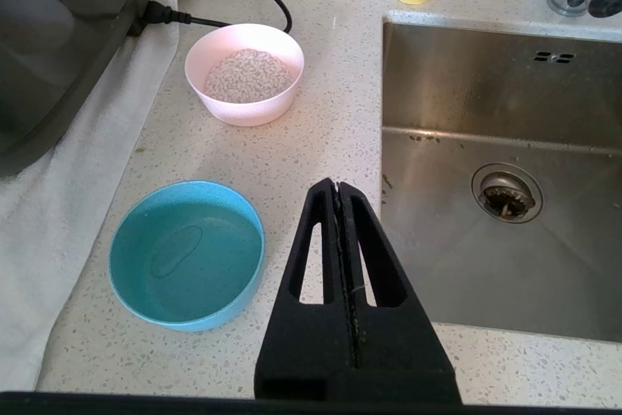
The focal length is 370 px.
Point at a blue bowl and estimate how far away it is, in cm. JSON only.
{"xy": [188, 253], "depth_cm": 32.7}
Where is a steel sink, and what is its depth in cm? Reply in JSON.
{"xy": [512, 172], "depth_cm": 51.8}
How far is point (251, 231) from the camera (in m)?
0.330
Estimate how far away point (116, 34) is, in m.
0.398
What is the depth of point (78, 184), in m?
0.362
